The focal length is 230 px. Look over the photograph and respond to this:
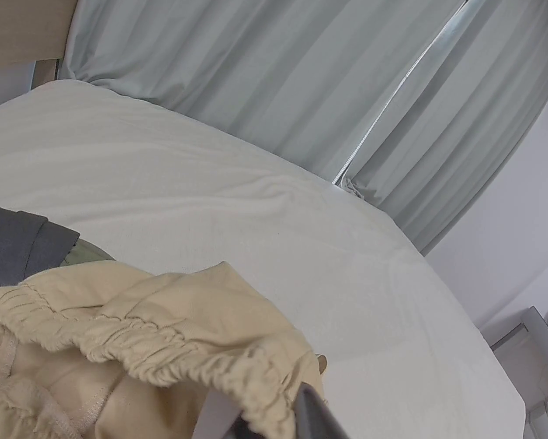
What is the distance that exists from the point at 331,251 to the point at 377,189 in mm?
1067

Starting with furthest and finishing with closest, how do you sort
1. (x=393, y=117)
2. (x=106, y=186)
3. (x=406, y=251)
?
(x=393, y=117)
(x=406, y=251)
(x=106, y=186)

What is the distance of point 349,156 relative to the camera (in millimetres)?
1229

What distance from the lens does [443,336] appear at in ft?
1.54

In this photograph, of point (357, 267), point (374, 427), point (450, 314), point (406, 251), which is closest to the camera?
point (374, 427)

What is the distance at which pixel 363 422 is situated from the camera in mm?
189

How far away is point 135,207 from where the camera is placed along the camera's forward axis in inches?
11.81

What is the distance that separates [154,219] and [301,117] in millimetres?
945

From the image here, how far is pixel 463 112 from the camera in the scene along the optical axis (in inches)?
45.85

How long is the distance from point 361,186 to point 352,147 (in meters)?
0.27

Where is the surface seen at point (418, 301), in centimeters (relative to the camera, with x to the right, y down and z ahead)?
(43.4, 22.8, 57.0)

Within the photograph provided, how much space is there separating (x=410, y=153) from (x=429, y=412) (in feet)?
4.56

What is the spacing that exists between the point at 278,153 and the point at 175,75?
0.58m

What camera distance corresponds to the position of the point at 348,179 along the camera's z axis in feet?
4.38

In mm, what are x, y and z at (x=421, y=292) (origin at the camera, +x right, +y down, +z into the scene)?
(501, 228, 649)

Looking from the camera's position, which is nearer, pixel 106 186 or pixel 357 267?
pixel 106 186

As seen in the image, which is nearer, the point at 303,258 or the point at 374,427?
the point at 374,427

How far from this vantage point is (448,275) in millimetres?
1720

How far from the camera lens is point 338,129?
1.13m

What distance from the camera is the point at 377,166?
50.74 inches

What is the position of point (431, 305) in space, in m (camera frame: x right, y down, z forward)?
(0.523, 0.263, 0.611)

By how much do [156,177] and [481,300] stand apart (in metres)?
2.42

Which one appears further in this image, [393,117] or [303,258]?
[393,117]
